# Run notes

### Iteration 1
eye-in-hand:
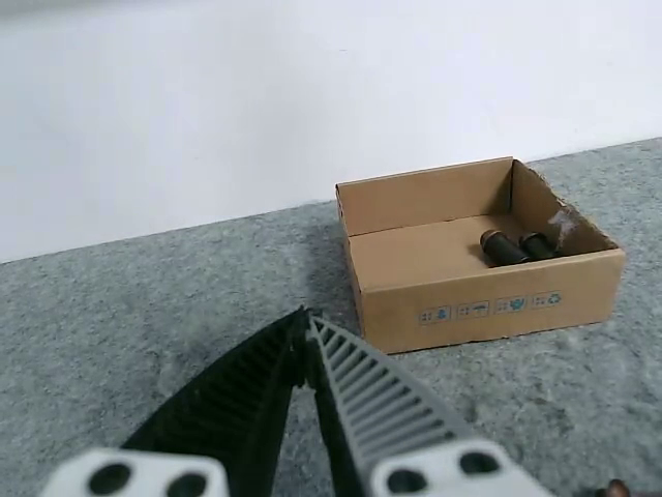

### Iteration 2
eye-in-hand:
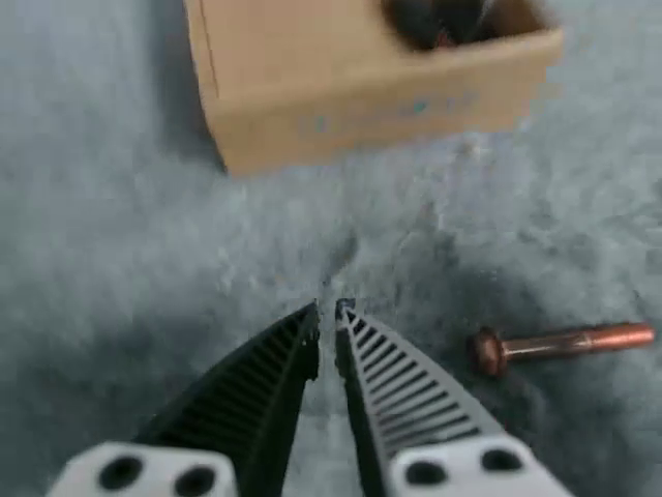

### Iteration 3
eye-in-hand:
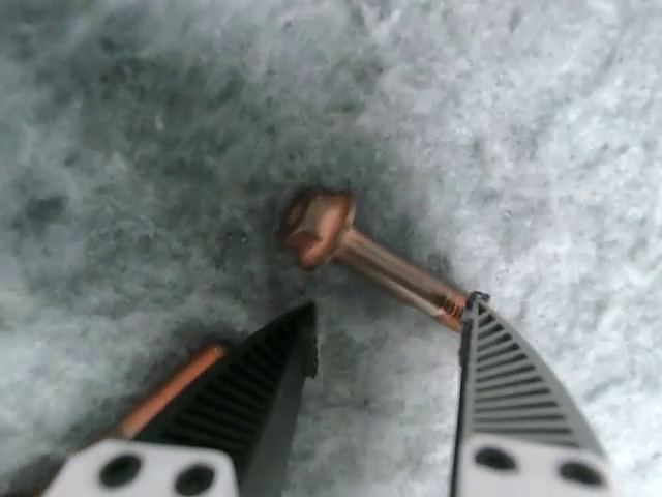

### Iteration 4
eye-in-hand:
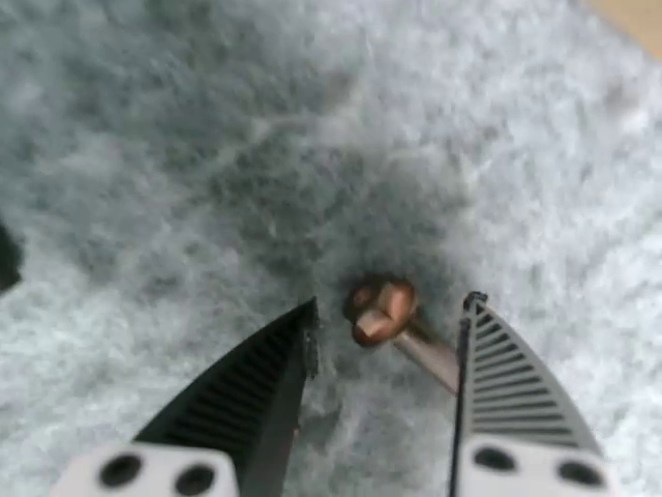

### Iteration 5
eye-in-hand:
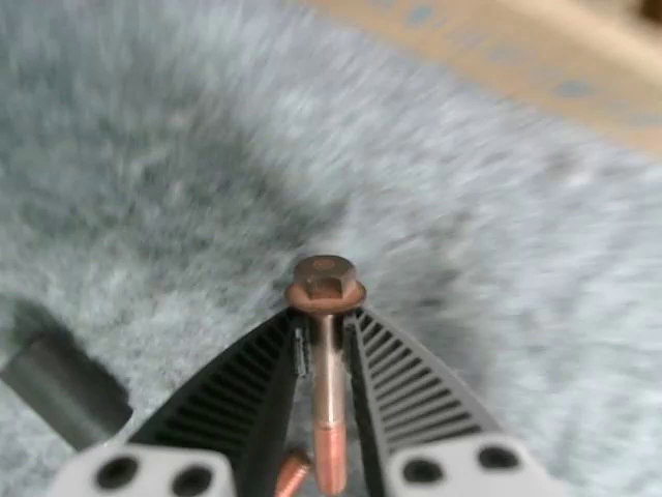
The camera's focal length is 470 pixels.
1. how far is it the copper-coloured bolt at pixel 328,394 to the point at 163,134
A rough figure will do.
84 mm
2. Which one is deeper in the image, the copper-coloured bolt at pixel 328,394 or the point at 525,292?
The point at 525,292
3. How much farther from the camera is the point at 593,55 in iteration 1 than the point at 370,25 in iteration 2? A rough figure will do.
168 mm
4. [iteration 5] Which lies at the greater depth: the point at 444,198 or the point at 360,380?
The point at 444,198
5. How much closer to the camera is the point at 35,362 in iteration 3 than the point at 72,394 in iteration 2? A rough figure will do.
78 mm
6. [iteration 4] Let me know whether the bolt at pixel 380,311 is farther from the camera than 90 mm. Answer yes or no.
Yes
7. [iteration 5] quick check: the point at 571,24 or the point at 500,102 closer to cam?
The point at 571,24
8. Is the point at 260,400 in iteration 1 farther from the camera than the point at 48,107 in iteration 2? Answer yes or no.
No
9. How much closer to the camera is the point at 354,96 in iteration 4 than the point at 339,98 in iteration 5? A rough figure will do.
20 mm
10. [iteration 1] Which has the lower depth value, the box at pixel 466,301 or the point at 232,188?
The box at pixel 466,301
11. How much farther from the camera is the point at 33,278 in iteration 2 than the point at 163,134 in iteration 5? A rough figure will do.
77 mm
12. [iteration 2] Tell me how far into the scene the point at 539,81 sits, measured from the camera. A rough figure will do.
204 mm
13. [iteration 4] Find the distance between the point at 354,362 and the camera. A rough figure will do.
136 mm
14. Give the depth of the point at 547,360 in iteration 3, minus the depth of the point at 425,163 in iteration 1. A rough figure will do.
-337 mm
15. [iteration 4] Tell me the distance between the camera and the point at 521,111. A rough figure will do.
127 mm
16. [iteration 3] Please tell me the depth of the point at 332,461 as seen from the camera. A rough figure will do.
133 mm
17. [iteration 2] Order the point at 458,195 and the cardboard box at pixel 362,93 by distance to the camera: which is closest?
The cardboard box at pixel 362,93
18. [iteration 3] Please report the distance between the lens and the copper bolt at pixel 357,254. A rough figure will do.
113 mm
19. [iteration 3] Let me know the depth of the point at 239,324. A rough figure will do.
117 mm
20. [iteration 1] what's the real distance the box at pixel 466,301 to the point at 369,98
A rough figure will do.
245 mm
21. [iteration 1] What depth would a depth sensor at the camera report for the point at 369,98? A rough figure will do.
438 mm
